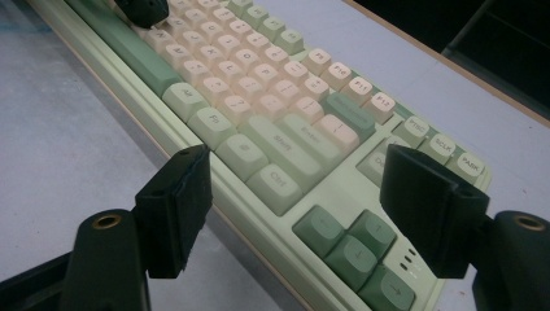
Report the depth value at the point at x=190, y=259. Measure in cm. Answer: 12.7 cm from the camera.
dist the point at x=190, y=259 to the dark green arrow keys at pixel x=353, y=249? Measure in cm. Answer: Roughly 7.3 cm.
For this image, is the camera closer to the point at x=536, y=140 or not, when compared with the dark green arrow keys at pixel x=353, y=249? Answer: No
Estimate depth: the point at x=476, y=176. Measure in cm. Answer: Approximately 16.6 cm.
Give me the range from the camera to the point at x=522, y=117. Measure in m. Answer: Roughly 0.338 m from the viewpoint.
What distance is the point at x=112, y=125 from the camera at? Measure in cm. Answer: It's 16.2 cm away.
